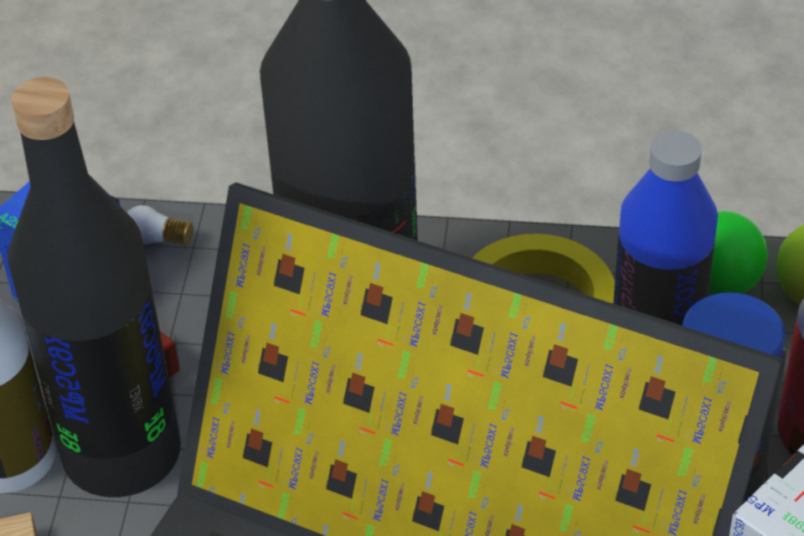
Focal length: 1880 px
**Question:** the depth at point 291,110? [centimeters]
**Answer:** About 106.4 centimetres.

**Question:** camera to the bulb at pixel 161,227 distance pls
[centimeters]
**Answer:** It's roughly 130.1 centimetres from the lens.

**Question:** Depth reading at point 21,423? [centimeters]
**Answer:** Somewhere near 113.9 centimetres.

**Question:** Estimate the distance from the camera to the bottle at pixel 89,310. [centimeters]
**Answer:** 104.5 centimetres from the camera.

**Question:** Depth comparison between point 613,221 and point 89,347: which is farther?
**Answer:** I think point 613,221.

